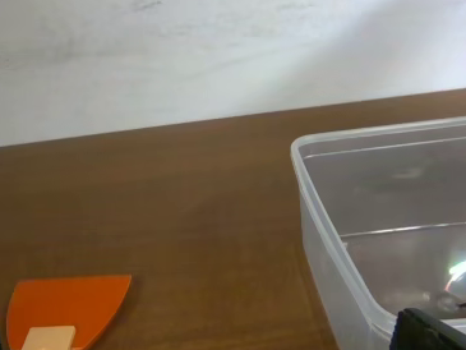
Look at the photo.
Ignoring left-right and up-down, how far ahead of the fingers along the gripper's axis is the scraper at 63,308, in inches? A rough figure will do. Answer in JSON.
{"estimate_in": 7}
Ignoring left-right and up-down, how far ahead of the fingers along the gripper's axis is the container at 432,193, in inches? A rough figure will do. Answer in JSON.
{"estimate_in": 9}
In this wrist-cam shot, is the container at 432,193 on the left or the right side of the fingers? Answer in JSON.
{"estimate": "right"}
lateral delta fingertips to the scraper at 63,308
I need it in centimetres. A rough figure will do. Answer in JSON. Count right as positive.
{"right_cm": -10}
